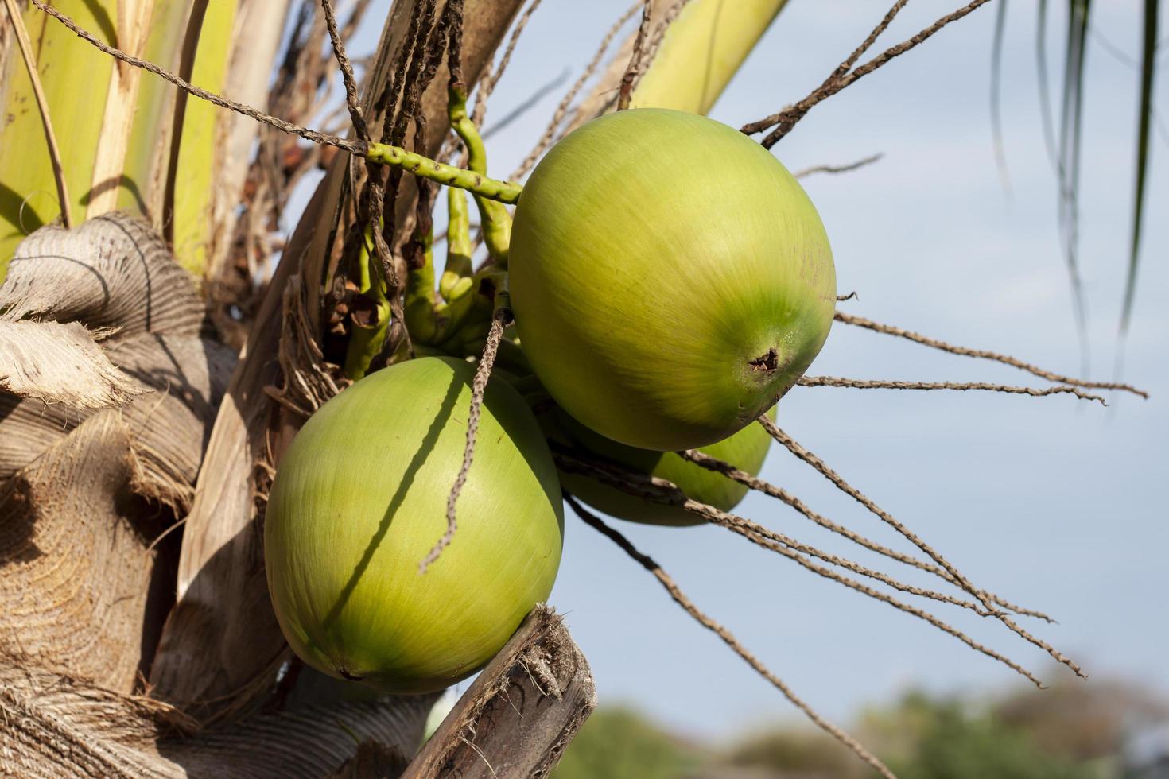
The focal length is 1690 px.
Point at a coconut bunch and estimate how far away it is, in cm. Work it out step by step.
Pixel: (568, 382)
Endpoints: (293, 644), (774, 158)
Size in the image = sqrt((774 - 293)**2 + (644 - 158)**2) = 684 px
Real size ~ 38.7 cm
Distance = focal length * real size / size in the image = 1690 * 38.7 / 684 = 95.6 cm
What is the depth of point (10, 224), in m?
1.20
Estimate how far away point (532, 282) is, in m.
0.95
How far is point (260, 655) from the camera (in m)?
1.17
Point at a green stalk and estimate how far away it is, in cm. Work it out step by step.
Pixel: (479, 166)
Endpoints: (454, 87), (505, 266)
Size in the image = sqrt((505 - 454)**2 + (266 - 87)**2) = 186 px
Real size ~ 12.2 cm
Distance = focal length * real size / size in the image = 1690 * 12.2 / 186 = 110.8 cm
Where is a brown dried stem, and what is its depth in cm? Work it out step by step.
Pixel: (760, 539)
Endpoints: (553, 455), (1041, 682)
Size in the image = sqrt((1041 - 553)**2 + (682 - 455)**2) = 538 px
Real size ~ 34.9 cm
Distance = focal length * real size / size in the image = 1690 * 34.9 / 538 = 109.6 cm
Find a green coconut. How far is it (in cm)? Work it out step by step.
Pixel: (668, 277)
Endpoints: (604, 118), (728, 436)
Size in the image = sqrt((728 - 604)**2 + (436 - 118)**2) = 341 px
Real size ~ 18.9 cm
Distance = focal length * real size / size in the image = 1690 * 18.9 / 341 = 93.7 cm
